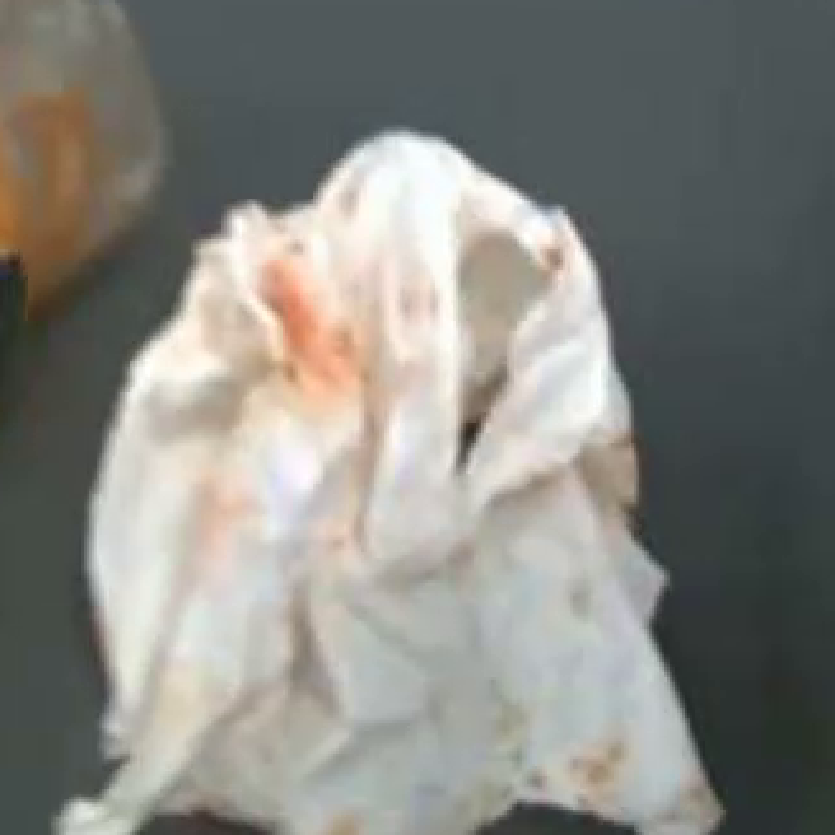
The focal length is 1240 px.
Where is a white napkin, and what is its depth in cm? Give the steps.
Pixel: (372, 576)
Edges: (89, 530), (636, 498)
Size in pixels = sqrt((636 - 89)**2 + (530 - 498)**2) = 548 px
Actual size ~ 7.7 cm
Depth = focal length * actual size / size in pixels = 1240 * 7.7 / 548 = 17.4 cm
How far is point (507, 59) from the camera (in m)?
0.250
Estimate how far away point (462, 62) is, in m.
0.250
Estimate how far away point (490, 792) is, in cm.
15.7
